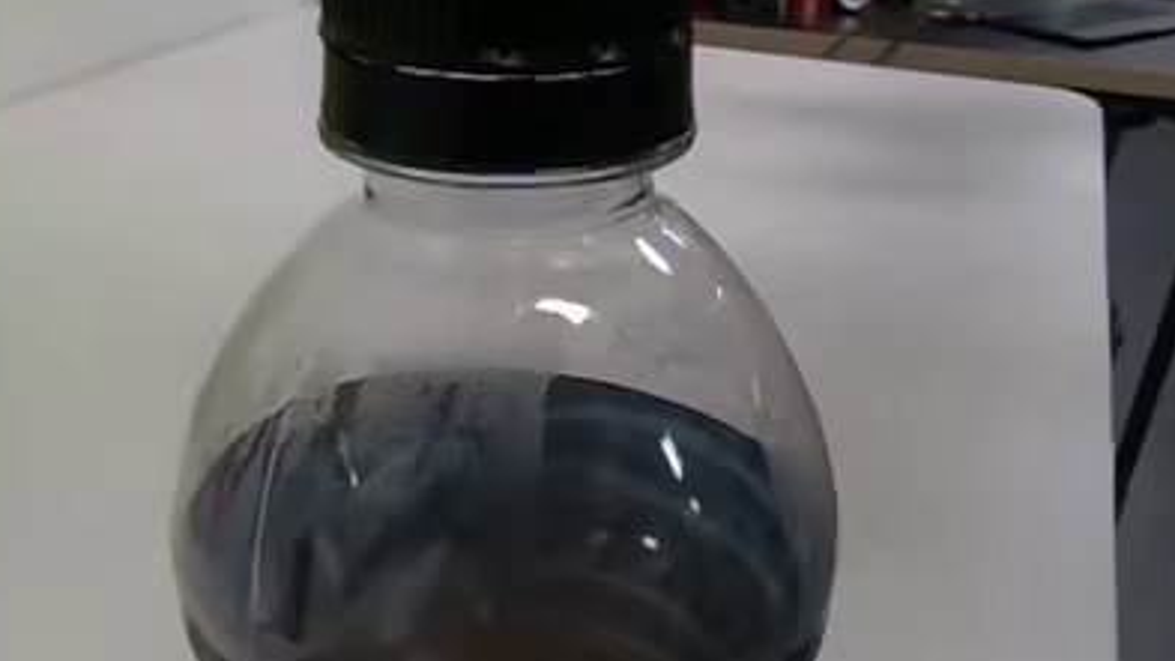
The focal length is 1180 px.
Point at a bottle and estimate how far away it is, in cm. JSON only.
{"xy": [506, 566], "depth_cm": 9.9}
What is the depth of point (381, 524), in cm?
10.0
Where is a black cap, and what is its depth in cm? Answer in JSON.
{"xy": [446, 1], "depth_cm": 8.5}
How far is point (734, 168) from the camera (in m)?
0.636
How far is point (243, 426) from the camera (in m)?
0.108
